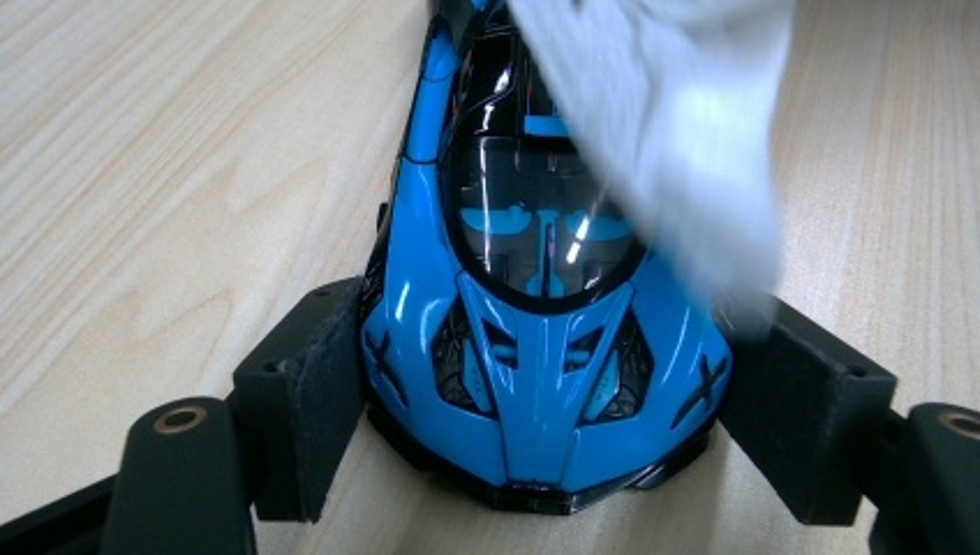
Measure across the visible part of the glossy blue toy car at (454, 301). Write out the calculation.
Physical span ≈ 4.7 cm
Edge pixels: (366, 360), (608, 201)
Apparent span = √((608 − 366)² + (360 − 201)²) = 290 px
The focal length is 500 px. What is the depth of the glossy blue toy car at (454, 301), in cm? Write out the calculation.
Depth = focal length × physical span ÷ apparent span = 500 × 4.7 ÷ 290 = 8.1 cm
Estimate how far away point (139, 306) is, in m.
0.12
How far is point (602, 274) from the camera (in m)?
0.08
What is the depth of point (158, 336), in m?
0.12
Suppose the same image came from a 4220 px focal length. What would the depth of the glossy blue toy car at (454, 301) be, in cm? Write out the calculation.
Depth = focal length × physical span ÷ apparent span = 4220 × 4.7 ÷ 290 = 68.4 cm
